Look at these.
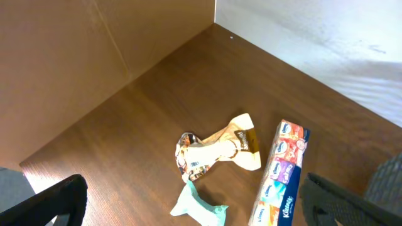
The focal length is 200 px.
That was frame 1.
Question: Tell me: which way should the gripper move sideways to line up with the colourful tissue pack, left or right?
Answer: right

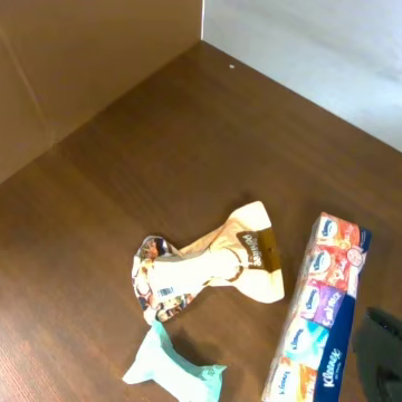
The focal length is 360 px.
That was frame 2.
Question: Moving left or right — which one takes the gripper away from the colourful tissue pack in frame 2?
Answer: left

